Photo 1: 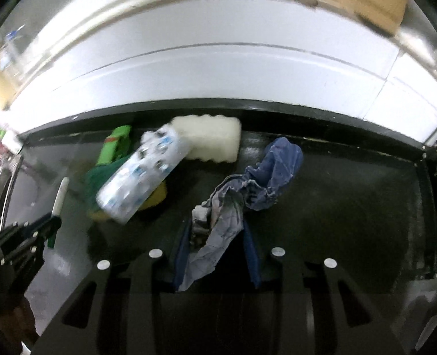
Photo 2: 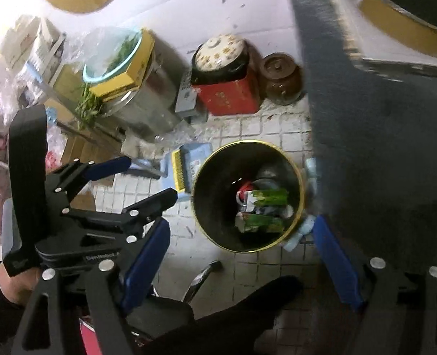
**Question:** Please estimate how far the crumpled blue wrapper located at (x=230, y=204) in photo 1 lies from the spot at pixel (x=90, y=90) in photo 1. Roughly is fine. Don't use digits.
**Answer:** Twenty-six centimetres.

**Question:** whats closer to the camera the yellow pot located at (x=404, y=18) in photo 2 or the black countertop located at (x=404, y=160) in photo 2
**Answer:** The black countertop.

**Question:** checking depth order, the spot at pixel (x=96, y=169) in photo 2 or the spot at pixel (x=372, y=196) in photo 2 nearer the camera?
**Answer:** The spot at pixel (x=372, y=196) in photo 2.

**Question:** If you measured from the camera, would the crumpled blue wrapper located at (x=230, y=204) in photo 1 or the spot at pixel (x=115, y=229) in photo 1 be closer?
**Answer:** The crumpled blue wrapper located at (x=230, y=204) in photo 1.

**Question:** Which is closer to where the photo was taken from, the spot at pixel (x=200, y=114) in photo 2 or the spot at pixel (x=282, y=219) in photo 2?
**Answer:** The spot at pixel (x=282, y=219) in photo 2.

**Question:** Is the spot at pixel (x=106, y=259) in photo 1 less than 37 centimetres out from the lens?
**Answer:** Yes.

